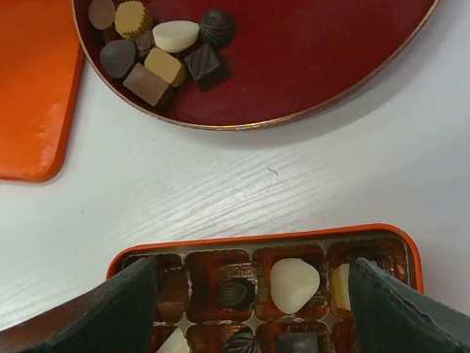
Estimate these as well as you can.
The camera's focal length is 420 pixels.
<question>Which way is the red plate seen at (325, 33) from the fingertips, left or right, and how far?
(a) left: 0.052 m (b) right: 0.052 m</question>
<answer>b</answer>
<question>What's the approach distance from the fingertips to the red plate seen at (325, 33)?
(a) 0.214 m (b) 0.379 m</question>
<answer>a</answer>
